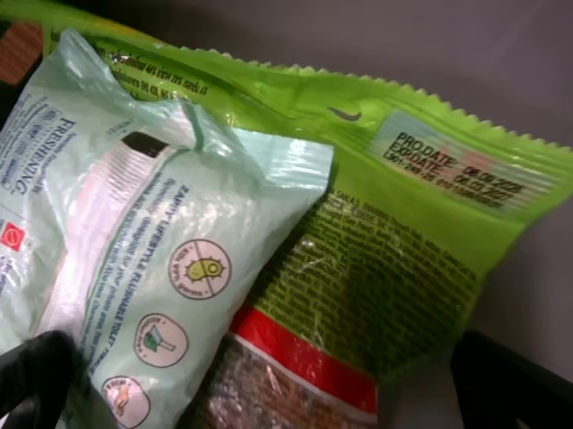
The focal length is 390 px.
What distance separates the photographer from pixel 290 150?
0.334ft

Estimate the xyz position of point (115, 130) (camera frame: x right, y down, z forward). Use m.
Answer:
(-0.045, -0.022, 0.099)

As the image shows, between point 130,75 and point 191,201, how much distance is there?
0.05 meters

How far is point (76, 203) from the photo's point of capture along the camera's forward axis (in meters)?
0.09

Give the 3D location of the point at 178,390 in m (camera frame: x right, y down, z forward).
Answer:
(-0.026, 0.042, 0.090)

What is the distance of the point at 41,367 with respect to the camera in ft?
0.26

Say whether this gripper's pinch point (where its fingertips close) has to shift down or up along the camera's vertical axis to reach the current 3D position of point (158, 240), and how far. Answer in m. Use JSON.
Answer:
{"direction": "up", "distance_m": 0.028}

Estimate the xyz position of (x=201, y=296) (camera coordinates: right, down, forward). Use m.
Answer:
(-0.020, 0.019, 0.089)

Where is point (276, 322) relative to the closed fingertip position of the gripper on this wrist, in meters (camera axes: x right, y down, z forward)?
(0.004, -0.006, 0.005)

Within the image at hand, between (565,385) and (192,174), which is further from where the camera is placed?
(192,174)

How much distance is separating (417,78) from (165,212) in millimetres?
81

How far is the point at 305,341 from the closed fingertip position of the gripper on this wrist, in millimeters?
12

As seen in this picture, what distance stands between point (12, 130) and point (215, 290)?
72mm

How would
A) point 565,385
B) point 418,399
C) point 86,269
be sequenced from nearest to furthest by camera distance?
1. point 565,385
2. point 86,269
3. point 418,399

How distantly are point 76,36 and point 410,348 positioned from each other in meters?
0.13

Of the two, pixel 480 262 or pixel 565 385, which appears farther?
pixel 480 262

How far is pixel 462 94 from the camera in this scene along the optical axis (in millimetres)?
112

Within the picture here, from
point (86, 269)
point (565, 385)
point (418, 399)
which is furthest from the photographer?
point (418, 399)

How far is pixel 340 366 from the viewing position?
0.321 ft

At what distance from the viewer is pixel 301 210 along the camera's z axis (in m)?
0.10

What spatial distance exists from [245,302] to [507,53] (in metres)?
0.10

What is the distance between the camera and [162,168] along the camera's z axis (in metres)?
0.09

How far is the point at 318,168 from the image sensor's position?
0.329 feet

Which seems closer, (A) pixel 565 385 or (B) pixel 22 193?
(A) pixel 565 385

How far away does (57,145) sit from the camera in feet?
0.32

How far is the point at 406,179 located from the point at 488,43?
4.5 cm

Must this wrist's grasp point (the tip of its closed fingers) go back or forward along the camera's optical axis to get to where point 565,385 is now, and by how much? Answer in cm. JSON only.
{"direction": "back", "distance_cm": 2.5}
